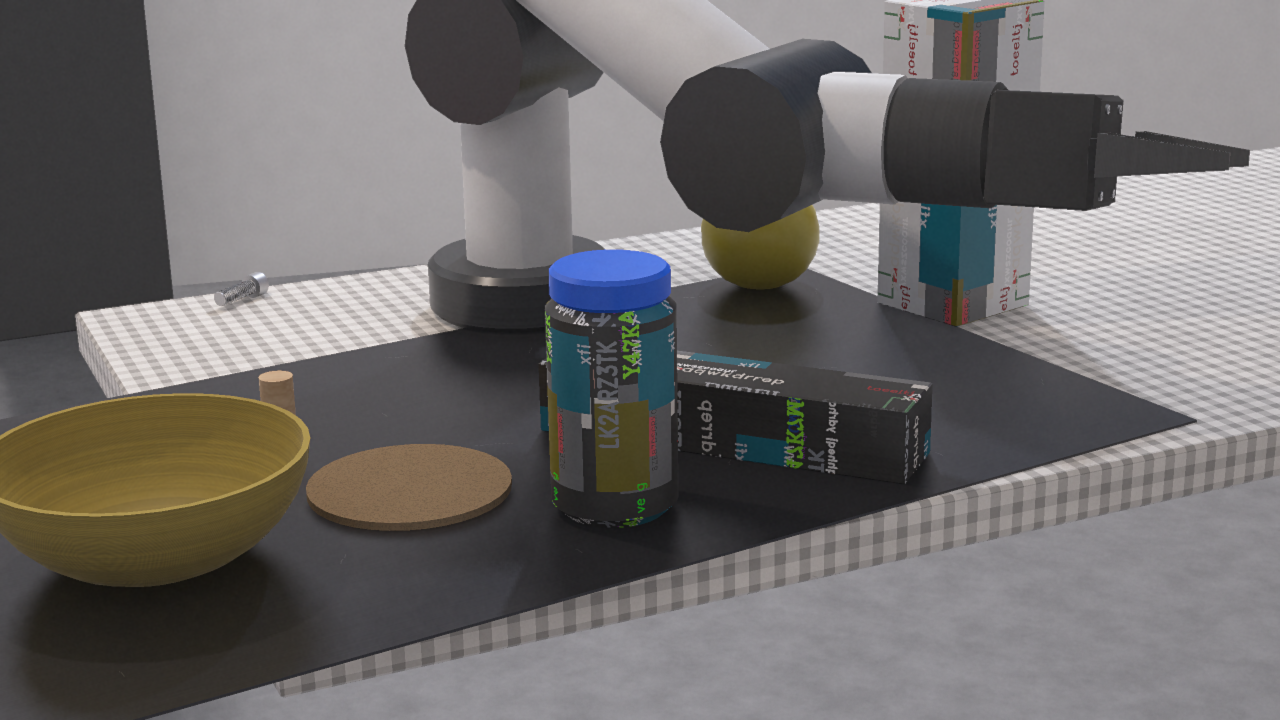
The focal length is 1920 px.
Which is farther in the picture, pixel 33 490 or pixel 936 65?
pixel 936 65

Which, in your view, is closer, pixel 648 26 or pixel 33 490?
pixel 33 490

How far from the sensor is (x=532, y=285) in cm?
117.2

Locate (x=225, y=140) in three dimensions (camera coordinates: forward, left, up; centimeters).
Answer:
(426.4, 91.9, 48.6)

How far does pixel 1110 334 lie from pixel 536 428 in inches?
14.62

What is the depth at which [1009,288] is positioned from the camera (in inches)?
47.39

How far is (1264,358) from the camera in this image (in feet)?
3.68

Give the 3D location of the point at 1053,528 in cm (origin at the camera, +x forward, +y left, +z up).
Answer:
(300.2, -64.5, -26.3)

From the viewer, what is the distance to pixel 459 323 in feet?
3.91

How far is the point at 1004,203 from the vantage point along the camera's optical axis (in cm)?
97.2

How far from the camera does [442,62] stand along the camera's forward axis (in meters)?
1.15

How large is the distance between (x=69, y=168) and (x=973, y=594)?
2.13 meters

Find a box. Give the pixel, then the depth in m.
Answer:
(797, 416), 0.960 m

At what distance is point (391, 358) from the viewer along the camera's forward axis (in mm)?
1143

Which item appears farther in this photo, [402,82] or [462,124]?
[402,82]

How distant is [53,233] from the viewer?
395.4 cm

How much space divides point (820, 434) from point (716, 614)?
1813mm

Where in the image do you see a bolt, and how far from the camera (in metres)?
(244, 289), 1.254 metres

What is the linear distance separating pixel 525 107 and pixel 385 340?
6.54 inches
